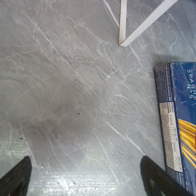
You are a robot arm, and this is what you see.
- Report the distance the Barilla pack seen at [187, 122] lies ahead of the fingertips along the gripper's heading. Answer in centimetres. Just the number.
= 7.5
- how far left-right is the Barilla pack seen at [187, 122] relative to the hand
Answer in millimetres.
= 156 to the right
